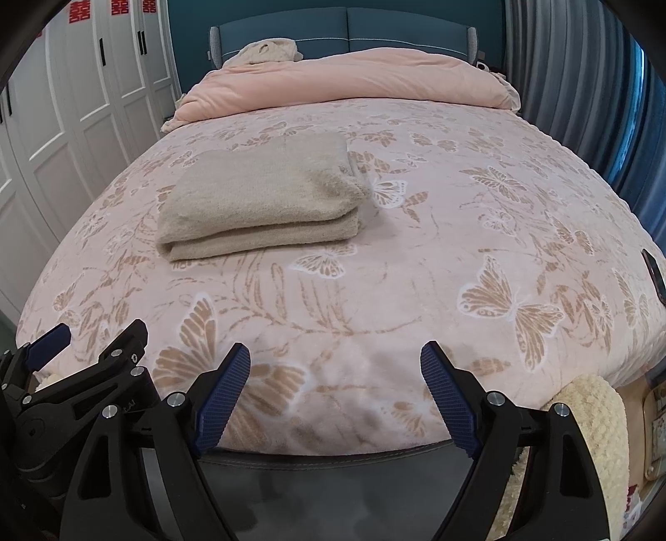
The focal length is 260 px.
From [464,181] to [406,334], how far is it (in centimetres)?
31.0

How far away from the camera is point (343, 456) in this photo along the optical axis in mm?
168

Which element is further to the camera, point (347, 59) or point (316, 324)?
point (347, 59)

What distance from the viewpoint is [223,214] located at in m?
0.232

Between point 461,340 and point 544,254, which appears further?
point 544,254

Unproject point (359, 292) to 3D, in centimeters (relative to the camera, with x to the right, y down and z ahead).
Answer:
(2.3, 1.2, 22.6)

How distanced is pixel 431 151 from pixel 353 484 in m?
0.544

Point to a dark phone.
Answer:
(654, 273)

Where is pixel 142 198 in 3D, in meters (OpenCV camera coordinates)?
(-0.384, -0.161, 0.393)

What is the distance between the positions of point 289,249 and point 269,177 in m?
0.088

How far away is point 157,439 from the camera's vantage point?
51 millimetres

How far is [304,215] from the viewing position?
0.241 meters

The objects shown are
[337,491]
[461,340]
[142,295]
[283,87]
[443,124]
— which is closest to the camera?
[337,491]

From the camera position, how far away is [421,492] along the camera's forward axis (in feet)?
0.463

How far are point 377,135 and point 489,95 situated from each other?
1.077 metres

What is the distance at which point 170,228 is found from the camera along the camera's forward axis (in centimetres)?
23.6

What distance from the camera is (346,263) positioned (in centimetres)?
25.2

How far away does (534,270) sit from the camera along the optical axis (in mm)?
236
